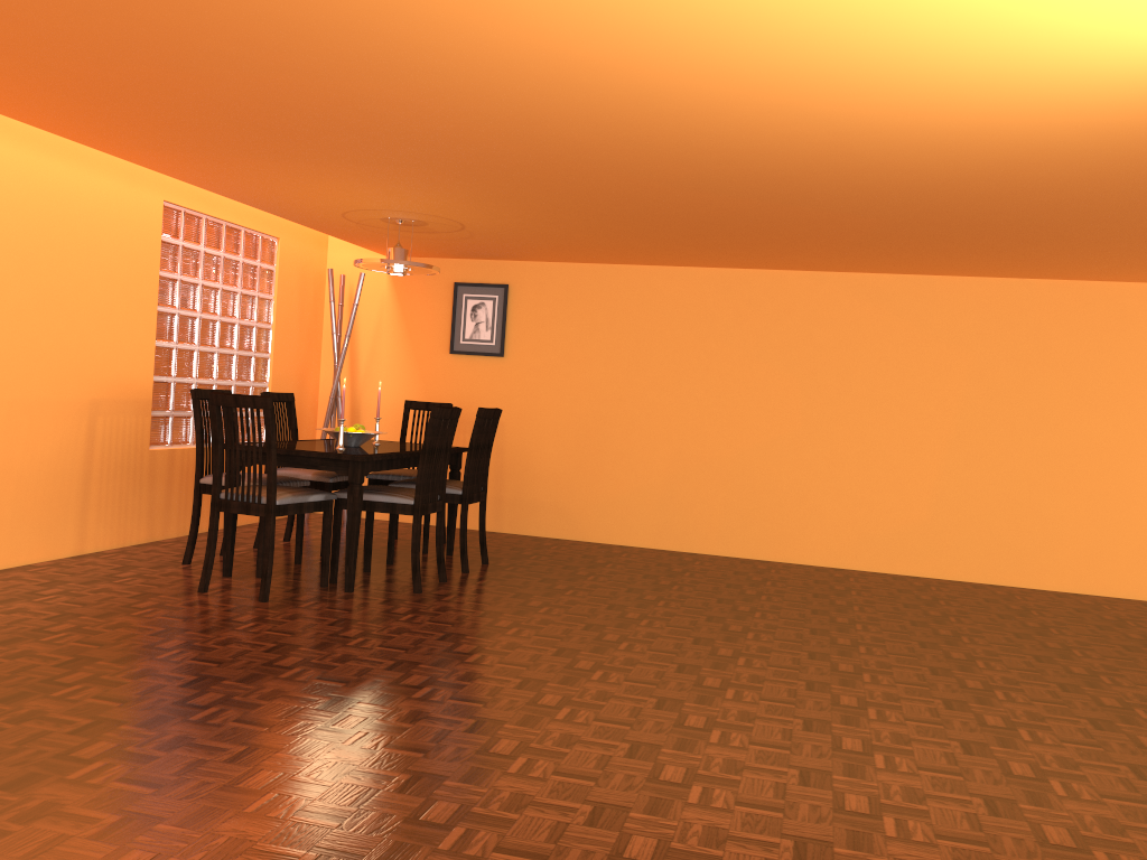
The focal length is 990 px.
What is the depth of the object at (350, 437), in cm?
472.8
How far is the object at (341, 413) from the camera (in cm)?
445.1
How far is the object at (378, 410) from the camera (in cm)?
499.6
